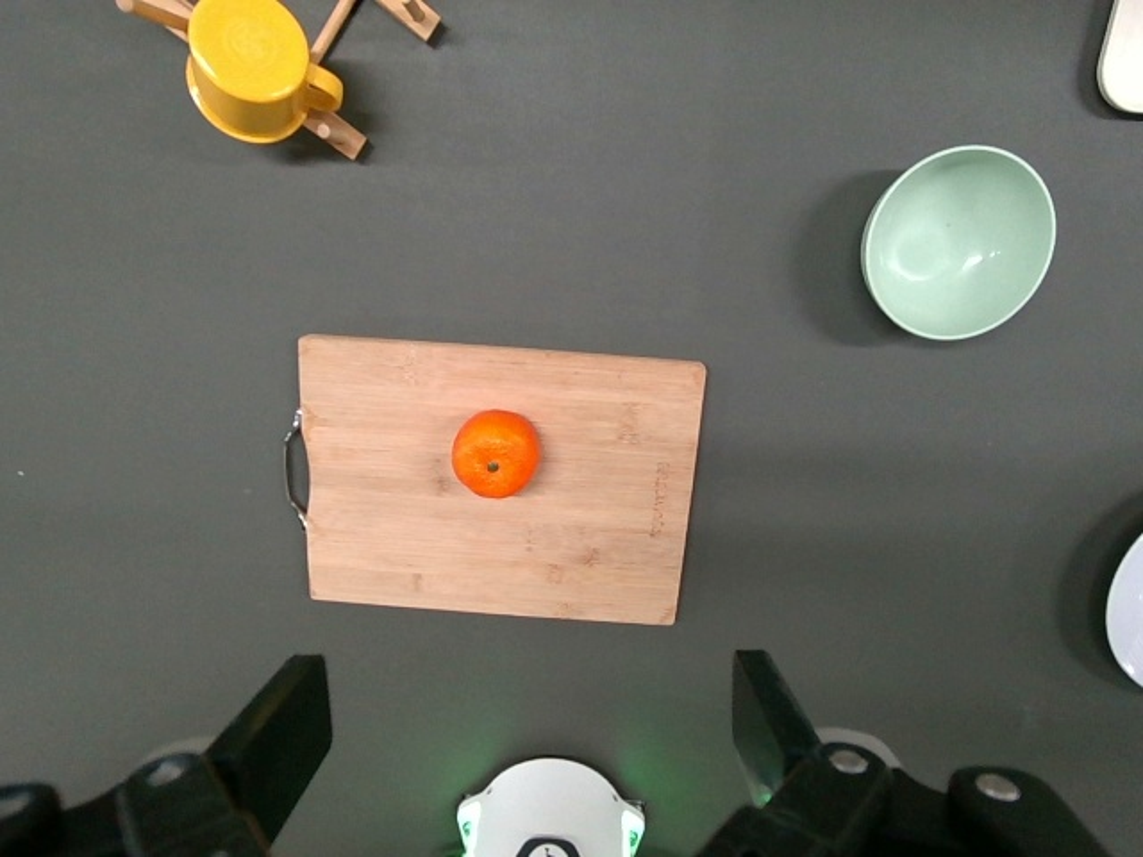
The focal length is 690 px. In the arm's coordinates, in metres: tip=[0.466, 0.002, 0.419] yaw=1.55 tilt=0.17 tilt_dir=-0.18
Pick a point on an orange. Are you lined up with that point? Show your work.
Orange: at (497, 441)
Where the gripper would land: (577, 384)
Gap right in the image ≈ -0.060 m
Gap up in the image ≈ -0.033 m
Image right, in the arm's axes = (cos(yaw), sin(yaw)) = (cos(1.55), sin(1.55)) = (0.021, 1.000)
Image up, in the arm's axes = (-sin(yaw), cos(yaw)) = (-1.000, 0.021)
Move = gap right × image right + gap up × image up = -0.060 × (0.021, 1.000) + (-0.033) × (-1.000, 0.021) = (0.032, -0.061) m
Target = tip + move = (0.466, 0.002) + (0.032, -0.061) = (0.498, -0.059) m
Length of the move = √(0.032² + (-0.061)²) = 0.069 m
Lined up (within 0.02 m)? 0.069 ≥ 0.02, so no
